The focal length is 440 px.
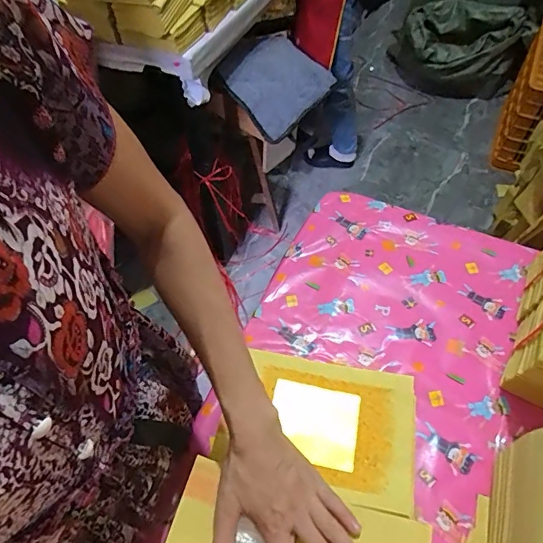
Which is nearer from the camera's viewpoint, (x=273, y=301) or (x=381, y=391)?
(x=381, y=391)

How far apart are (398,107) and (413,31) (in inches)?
15.26

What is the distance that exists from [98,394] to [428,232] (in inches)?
25.50

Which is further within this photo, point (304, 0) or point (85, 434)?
point (304, 0)

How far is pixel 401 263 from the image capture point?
2.454ft

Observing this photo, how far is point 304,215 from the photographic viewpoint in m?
1.823

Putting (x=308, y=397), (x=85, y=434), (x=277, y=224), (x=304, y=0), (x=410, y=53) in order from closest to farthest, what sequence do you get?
(x=85, y=434), (x=308, y=397), (x=304, y=0), (x=277, y=224), (x=410, y=53)

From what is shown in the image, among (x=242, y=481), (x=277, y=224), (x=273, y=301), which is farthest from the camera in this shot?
(x=277, y=224)

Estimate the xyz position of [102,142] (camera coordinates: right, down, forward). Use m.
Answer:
(-0.121, -0.092, 0.316)

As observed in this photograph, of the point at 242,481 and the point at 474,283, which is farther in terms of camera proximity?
the point at 474,283

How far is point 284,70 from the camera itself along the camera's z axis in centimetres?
126.6

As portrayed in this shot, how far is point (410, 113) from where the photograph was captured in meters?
2.085

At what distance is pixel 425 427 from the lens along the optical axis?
602 millimetres

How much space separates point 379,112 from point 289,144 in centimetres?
95.5

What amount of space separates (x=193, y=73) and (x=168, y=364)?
2.560 ft

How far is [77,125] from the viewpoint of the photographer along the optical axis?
0.954 ft

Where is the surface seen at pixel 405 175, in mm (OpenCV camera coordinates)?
(579, -417, 1911)

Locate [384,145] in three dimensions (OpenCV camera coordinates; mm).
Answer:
(509, -568, 1995)

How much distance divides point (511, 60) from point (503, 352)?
6.670ft

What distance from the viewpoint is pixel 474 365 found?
2.118 ft

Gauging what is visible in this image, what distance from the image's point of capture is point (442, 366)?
646mm

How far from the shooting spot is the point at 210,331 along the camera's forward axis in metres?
0.409

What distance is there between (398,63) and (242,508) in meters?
2.530
